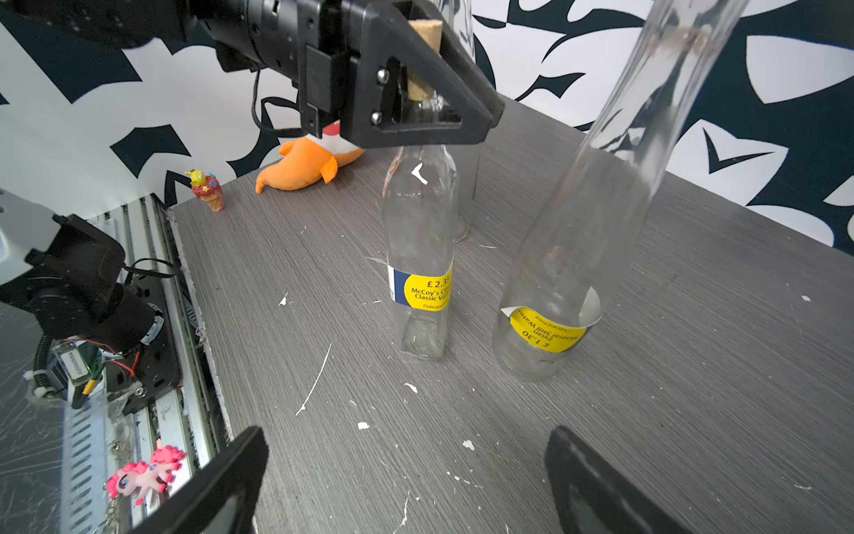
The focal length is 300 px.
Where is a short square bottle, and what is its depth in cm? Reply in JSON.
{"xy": [420, 231], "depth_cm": 19.8}
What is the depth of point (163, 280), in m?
0.433
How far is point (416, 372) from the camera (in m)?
0.326
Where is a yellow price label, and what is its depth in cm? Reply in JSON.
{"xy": [422, 289], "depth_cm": 23.6}
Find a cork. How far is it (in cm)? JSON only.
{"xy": [425, 32], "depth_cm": 14.7}
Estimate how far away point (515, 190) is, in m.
0.488
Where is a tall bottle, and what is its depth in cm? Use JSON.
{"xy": [600, 231], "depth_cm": 16.2}
